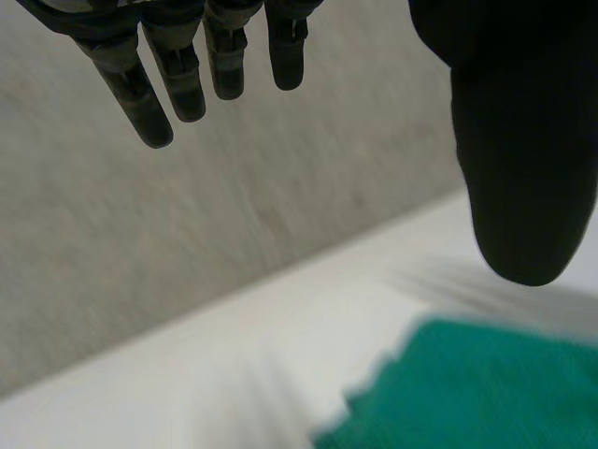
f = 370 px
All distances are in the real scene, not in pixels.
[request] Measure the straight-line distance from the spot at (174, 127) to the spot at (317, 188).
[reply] 27 cm
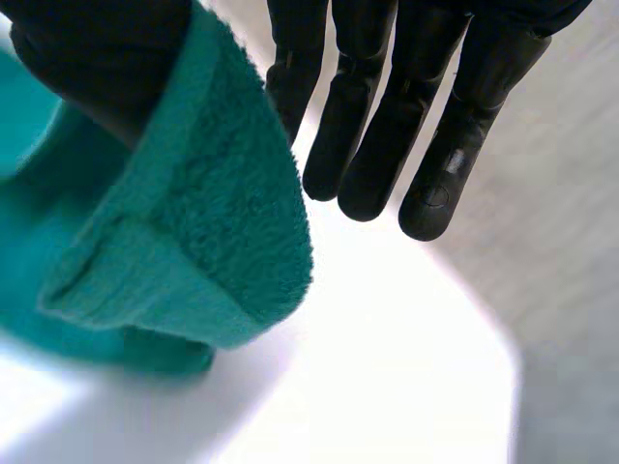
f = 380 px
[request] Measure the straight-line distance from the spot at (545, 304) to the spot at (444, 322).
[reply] 16 cm
